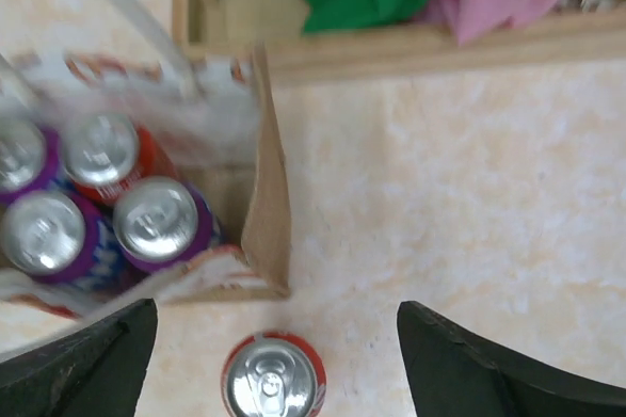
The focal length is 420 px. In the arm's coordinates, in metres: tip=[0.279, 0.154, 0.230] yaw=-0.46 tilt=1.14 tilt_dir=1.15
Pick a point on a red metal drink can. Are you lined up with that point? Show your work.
Red metal drink can: pixel (111, 151)
Where the gripper would land, going straight down: (292, 334)
Offset right in the picture ≈ -0.121 m
Offset up in the picture ≈ 0.119 m
Picture right, in the arm's axes = (cos(yaw), sin(yaw)) = (cos(-0.46), sin(-0.46)) = (0.896, -0.444)
Picture up, in the arm's axes = (-sin(yaw), cos(yaw)) = (0.444, 0.896)
Move = offset right × picture right + offset up × picture up = -0.121 × (0.896, -0.444) + 0.119 × (0.444, 0.896) = (-0.056, 0.160) m
Target = tip + move = (0.279, 0.154) + (-0.056, 0.160) = (0.223, 0.314) m
Length of the move = √((-0.056)² + 0.160²) = 0.170 m
Lined up (within 0.02 m)? 0.170 ≥ 0.02, so no
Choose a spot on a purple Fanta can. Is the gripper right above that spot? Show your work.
Purple Fanta can: pixel (14, 154)
Where the gripper would land, going straight down: (292, 334)
Offset right in the picture ≈ -0.190 m
Offset up in the picture ≈ 0.119 m
Picture right, in the arm's axes = (cos(yaw), sin(yaw)) = (cos(-0.46), sin(-0.46)) = (0.896, -0.444)
Picture up, in the arm's axes = (-sin(yaw), cos(yaw)) = (0.444, 0.896)
Move = offset right × picture right + offset up × picture up = -0.190 × (0.896, -0.444) + 0.119 × (0.444, 0.896) = (-0.117, 0.191) m
Target = tip + move = (0.279, 0.154) + (-0.117, 0.191) = (0.162, 0.345) m
Length of the move = √((-0.117)² + 0.191²) = 0.224 m
Lined up (within 0.02 m)? 0.224 ≥ 0.02, so no
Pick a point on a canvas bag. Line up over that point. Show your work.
Canvas bag: pixel (215, 100)
Where the gripper would land, going straight down: (292, 334)
Offset right in the picture ≈ -0.050 m
Offset up in the picture ≈ 0.151 m
Picture right, in the arm's axes = (cos(yaw), sin(yaw)) = (cos(-0.46), sin(-0.46)) = (0.896, -0.444)
Picture up, in the arm's axes = (-sin(yaw), cos(yaw)) = (0.444, 0.896)
Move = offset right × picture right + offset up × picture up = -0.050 × (0.896, -0.444) + 0.151 × (0.444, 0.896) = (0.022, 0.157) m
Target = tip + move = (0.279, 0.154) + (0.022, 0.157) = (0.301, 0.311) m
Length of the move = √(0.022² + 0.157²) = 0.159 m
Lined up before the move (within 0.02 m)? 0.159 ≥ 0.02, so no
